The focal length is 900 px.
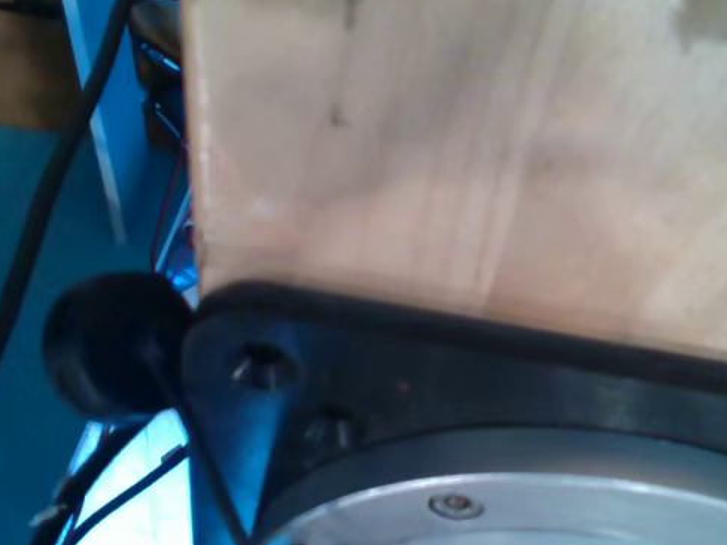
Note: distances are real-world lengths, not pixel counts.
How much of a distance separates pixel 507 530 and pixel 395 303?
1.73 inches

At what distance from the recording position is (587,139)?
0.10m

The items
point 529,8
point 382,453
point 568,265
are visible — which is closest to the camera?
point 529,8

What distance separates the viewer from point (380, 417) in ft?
0.45

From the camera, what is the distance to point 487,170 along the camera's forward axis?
10.7 cm

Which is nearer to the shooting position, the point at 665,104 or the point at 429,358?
the point at 665,104

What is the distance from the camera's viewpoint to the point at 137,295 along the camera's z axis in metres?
0.14

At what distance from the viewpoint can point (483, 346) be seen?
0.12m

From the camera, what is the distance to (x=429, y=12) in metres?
0.09

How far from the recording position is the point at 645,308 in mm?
119

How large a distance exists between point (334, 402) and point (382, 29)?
0.06 m

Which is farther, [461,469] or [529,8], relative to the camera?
[461,469]

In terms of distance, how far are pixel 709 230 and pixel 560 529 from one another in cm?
5.6

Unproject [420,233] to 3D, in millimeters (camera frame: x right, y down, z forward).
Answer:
(7, -5, 115)

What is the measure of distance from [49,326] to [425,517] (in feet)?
0.21

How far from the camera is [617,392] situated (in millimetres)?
124

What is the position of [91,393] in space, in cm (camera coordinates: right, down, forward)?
(-3.9, 1.7, 13.0)

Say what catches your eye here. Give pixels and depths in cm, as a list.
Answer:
- black mounting plate [490,371]: 12.4 cm
